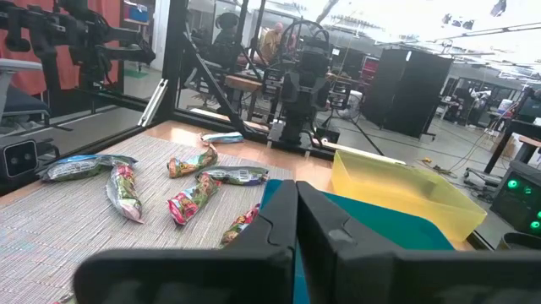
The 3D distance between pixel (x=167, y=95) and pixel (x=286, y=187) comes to 0.74 m.
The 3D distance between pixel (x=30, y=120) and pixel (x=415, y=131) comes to 5.43 m.
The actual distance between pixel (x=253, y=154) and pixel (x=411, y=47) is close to 5.01 m.
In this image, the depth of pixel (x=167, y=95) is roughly 0.75 m.
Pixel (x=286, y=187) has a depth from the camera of 0.09 m.
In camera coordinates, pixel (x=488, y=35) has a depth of 4.36 m.
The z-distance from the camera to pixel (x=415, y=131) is 5.05 m.
